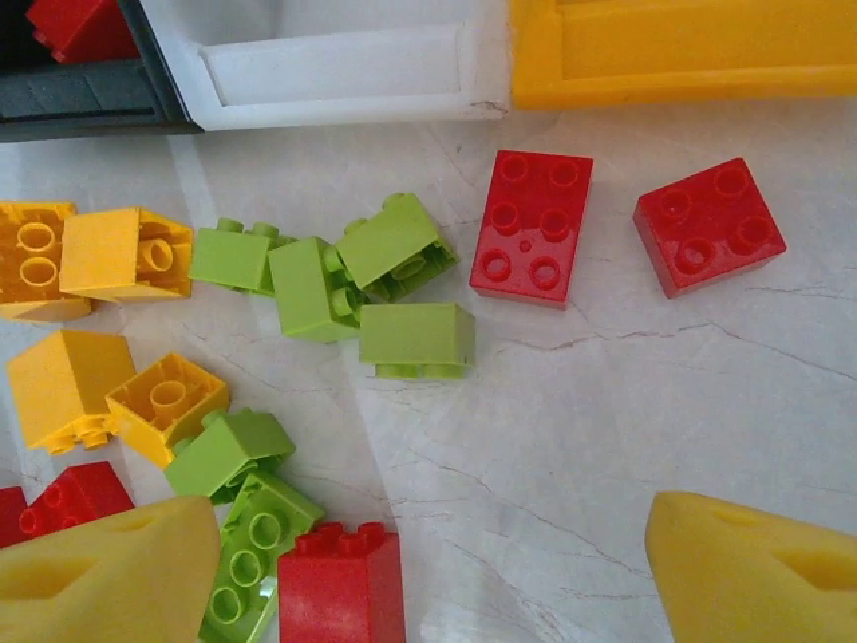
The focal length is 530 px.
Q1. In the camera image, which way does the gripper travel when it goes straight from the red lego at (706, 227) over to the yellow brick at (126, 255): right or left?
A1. left

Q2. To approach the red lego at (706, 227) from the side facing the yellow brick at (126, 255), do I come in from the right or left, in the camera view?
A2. left

